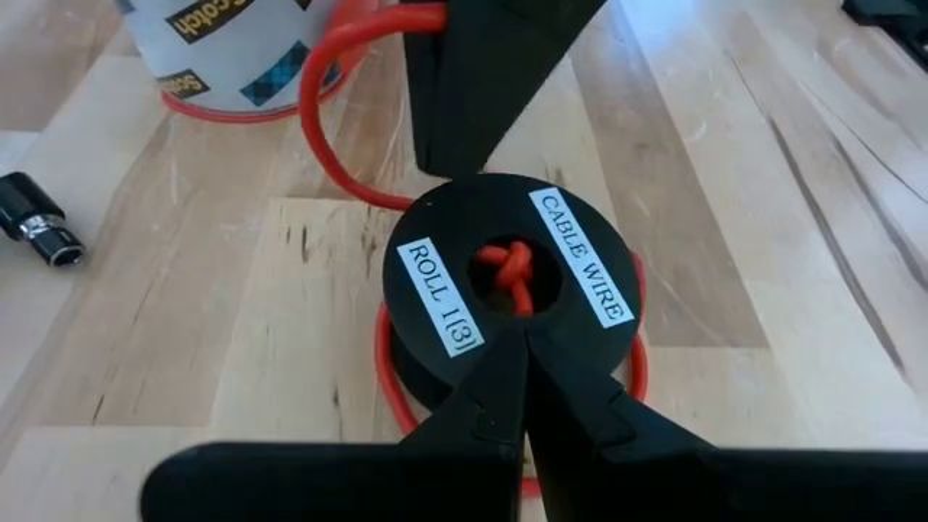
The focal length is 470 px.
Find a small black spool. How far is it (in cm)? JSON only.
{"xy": [479, 212], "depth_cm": 13.0}
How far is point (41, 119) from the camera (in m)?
0.18
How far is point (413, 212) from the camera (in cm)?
12.9
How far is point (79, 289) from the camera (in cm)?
14.2
